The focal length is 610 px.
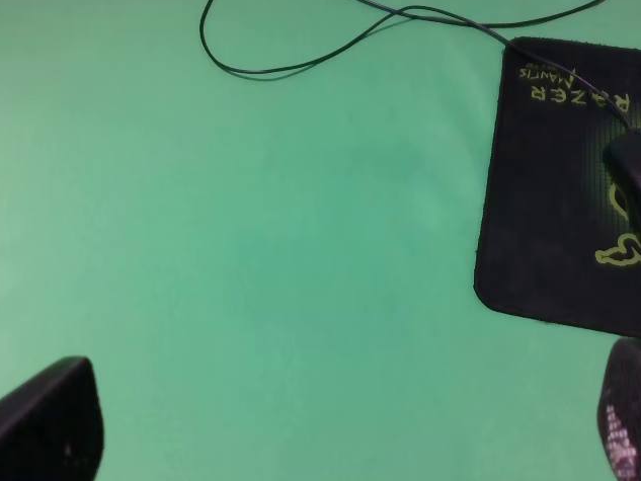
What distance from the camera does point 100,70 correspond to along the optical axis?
49.1cm

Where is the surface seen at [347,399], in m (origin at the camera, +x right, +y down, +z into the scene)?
(0.016, 0.090, 0.349)

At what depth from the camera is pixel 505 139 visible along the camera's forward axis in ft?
1.45

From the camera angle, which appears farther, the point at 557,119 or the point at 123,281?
the point at 557,119

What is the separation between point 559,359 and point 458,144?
0.547 feet

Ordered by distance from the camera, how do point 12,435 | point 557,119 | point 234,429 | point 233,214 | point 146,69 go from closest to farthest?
1. point 12,435
2. point 234,429
3. point 233,214
4. point 557,119
5. point 146,69

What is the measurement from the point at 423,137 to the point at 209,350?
0.704 feet

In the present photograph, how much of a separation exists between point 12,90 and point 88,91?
60 mm

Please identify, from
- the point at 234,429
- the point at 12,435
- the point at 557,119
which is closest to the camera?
the point at 12,435

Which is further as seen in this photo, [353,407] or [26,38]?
[26,38]

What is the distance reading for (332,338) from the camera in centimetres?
36.9

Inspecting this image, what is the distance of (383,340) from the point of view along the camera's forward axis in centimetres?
36.7

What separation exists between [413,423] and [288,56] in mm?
302

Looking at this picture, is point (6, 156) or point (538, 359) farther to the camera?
point (6, 156)

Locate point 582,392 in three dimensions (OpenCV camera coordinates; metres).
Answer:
(0.147, 0.085, 0.347)

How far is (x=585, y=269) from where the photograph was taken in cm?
38.4

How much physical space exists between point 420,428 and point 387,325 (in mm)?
63

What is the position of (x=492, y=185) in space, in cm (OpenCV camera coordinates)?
(11.8, -3.7, 42.0)

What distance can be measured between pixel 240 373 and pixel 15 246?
17.8cm

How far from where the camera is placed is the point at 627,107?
1.480 feet

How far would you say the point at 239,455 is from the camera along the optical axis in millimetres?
335

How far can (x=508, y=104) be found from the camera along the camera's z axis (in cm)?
45.7

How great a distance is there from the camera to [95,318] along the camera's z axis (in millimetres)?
380
